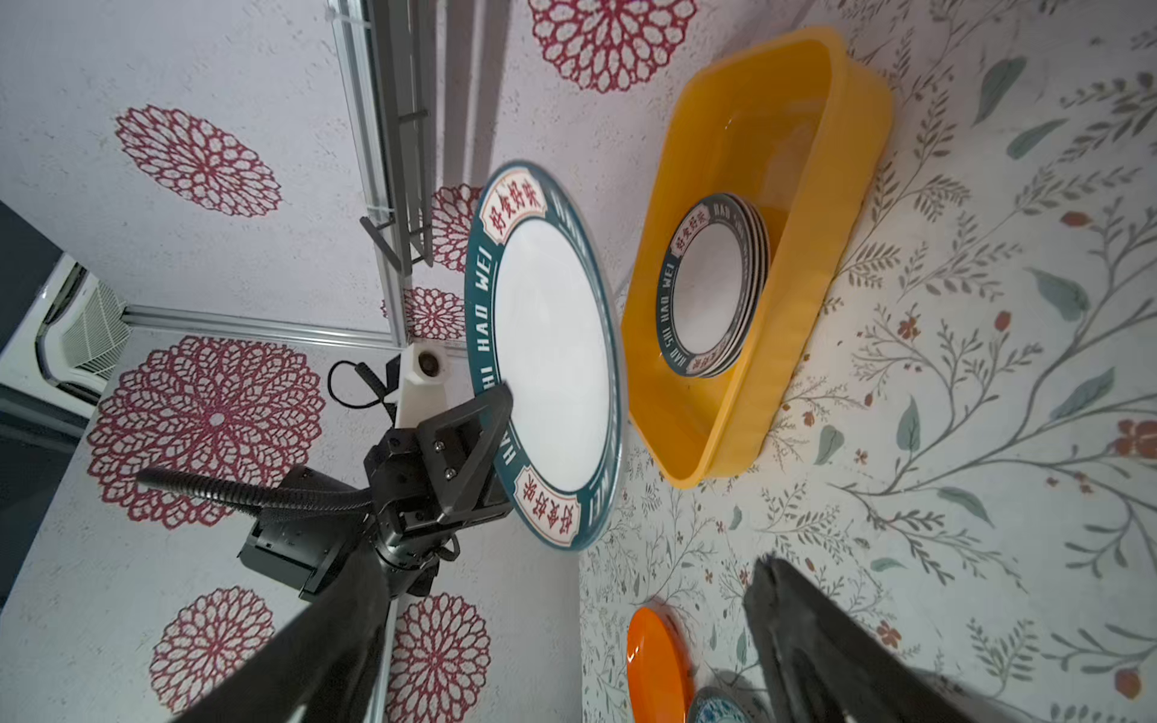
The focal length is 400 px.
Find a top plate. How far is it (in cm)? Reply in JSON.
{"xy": [544, 344], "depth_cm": 22.0}
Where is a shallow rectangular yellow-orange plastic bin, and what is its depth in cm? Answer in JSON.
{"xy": [781, 124], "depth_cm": 37.9}
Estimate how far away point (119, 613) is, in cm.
66.8
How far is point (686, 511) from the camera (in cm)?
48.5
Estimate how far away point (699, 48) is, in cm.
44.6
